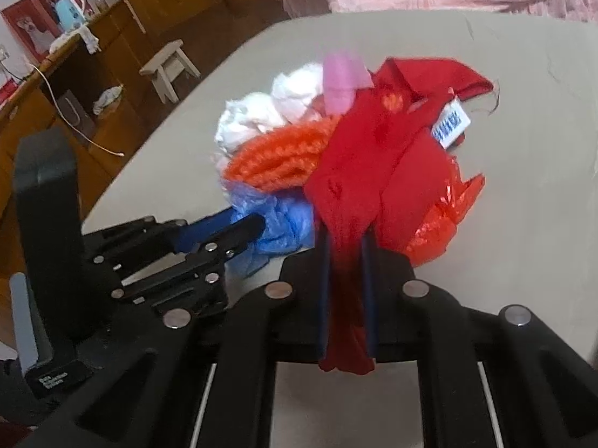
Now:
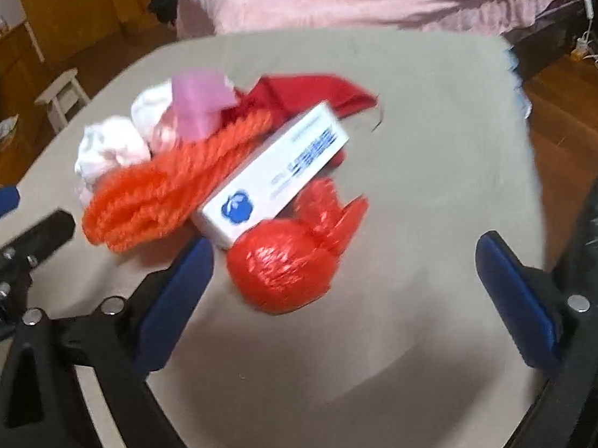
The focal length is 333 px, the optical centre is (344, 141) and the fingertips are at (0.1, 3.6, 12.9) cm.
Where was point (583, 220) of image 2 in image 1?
out of view
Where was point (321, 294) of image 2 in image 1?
[439, 254]
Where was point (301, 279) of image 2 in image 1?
[427, 241]
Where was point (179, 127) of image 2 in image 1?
[325, 104]
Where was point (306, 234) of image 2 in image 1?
[433, 203]
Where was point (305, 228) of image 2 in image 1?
[432, 198]
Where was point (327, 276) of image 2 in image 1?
[446, 241]
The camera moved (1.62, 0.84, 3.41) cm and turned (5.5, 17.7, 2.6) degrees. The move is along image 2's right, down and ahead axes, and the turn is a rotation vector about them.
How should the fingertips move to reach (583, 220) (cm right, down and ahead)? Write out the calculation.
In image 1: out of view, so can't triangulate
Estimated depth ≈ 15.2 cm
Right of the camera ≈ 13.9 cm
Down from the camera ≈ 4.6 cm
From the fingertips = (right, down, depth) - fingertips = (13.9, 4.6, 15.2) - (0.1, 3.6, 12.9) = (13.8, 1.0, 2.3) cm
Would closing now pinch that exact spot? no
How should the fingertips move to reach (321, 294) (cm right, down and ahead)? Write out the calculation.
In image 1: (439, 254)
Lens distortion: too large to triangulate
Estimated depth ≈ 16.3 cm
Right of the camera ≈ -1.2 cm
Down from the camera ≈ 8.1 cm
From the fingertips = (right, down, depth) - fingertips = (-1.2, 8.1, 16.3) - (0.1, 3.6, 12.9) = (-1.3, 4.5, 3.4) cm
Would closing now pinch that exact spot? no
